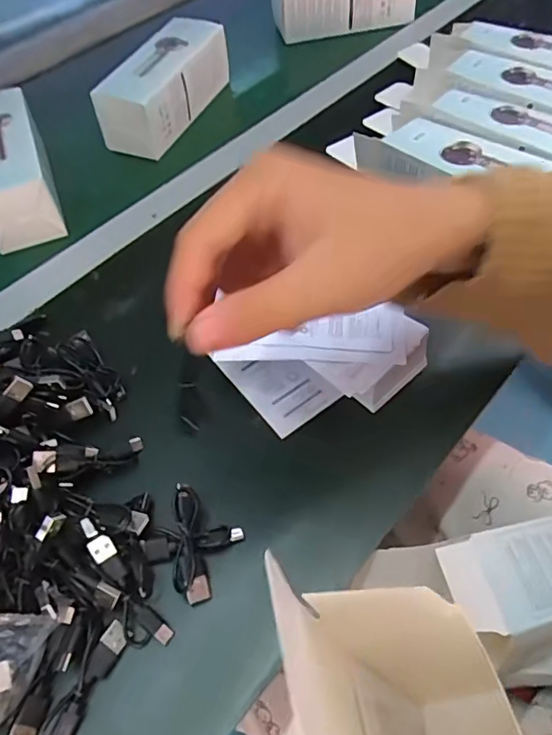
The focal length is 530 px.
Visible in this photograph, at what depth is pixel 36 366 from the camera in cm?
34.7

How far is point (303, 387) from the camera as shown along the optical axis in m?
0.366

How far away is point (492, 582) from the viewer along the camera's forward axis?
317 mm

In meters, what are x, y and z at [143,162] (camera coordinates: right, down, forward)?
(-0.132, -0.204, 0.529)

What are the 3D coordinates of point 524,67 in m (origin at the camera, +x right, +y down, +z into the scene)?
(0.220, -0.266, 0.472)

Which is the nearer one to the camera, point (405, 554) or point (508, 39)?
point (405, 554)

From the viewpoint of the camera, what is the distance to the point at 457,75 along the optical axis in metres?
0.468

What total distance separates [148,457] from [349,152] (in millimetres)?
322

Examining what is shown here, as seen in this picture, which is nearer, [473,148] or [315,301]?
[315,301]

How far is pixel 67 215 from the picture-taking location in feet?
1.581

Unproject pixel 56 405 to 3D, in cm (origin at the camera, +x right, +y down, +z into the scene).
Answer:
(-13.7, 2.4, 33.2)

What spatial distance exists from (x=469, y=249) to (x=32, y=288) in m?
0.340

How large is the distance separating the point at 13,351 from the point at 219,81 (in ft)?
1.241

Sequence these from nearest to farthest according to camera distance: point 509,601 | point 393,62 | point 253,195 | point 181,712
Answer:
point 253,195, point 181,712, point 509,601, point 393,62

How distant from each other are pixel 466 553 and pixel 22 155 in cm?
45.8

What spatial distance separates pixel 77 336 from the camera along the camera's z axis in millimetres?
385

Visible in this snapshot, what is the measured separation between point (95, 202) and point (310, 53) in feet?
1.092

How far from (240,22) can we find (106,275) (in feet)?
1.578

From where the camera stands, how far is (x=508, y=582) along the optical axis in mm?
320

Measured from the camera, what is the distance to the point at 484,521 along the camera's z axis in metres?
0.451

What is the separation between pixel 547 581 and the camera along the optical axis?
12.78 inches

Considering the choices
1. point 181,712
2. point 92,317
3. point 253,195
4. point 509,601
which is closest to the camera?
point 253,195

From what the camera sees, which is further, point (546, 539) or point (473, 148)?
point (473, 148)
